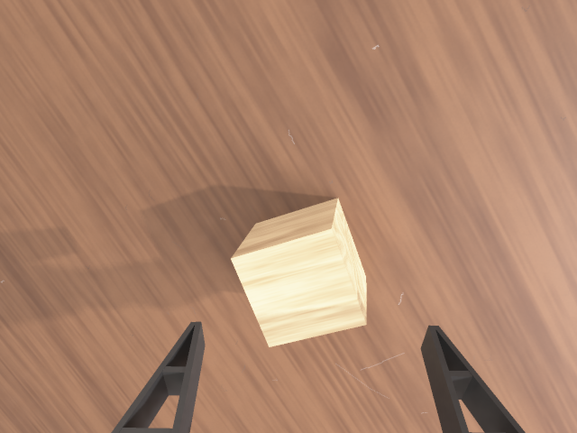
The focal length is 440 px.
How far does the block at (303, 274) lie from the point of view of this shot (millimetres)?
148 millimetres
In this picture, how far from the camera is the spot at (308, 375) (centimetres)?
20.4 centimetres
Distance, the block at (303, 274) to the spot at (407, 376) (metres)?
0.086 metres
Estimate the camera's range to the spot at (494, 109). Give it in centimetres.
15.6 centimetres
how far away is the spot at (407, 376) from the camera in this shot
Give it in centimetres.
19.6 centimetres
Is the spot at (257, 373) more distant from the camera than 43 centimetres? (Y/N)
N
